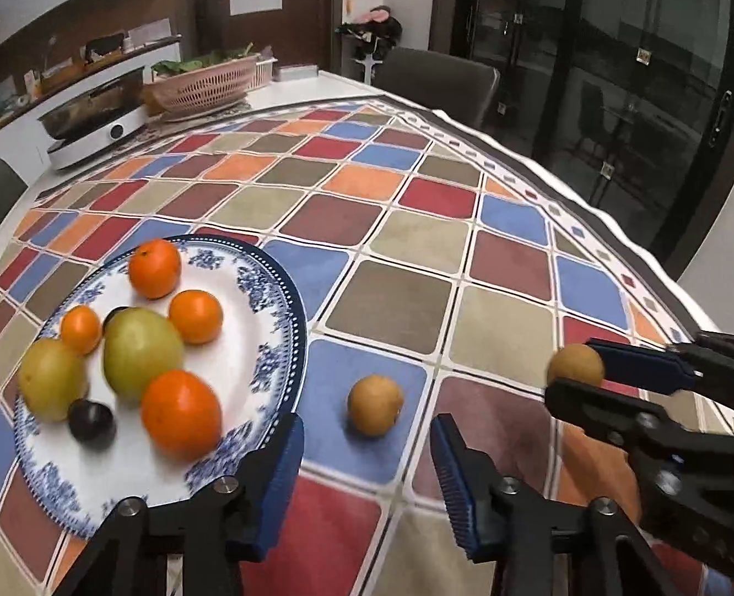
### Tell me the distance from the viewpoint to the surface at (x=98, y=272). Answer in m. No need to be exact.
approximately 0.21 meters

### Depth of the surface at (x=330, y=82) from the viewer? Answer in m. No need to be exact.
approximately 0.75 meters

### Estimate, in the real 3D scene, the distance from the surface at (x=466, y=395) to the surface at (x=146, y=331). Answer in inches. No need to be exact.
approximately 7 inches

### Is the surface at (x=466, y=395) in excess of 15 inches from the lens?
no

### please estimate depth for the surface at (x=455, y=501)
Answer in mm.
approximately 77 millimeters

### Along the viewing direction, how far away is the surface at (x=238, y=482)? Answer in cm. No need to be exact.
approximately 7 centimeters

